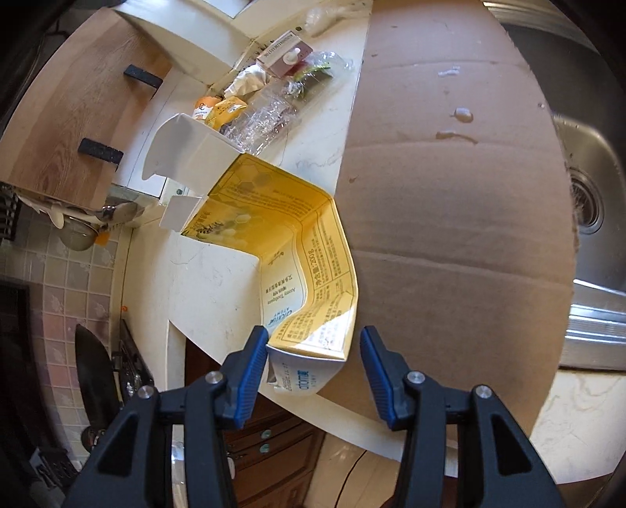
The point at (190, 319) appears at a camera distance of 29.4 cm.
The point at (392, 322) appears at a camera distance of 13.3 cm.
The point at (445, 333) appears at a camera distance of 11.4 cm.
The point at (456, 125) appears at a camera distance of 11.9 cm.
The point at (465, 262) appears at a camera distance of 11.2 cm.
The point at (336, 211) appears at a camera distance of 16.3 cm.
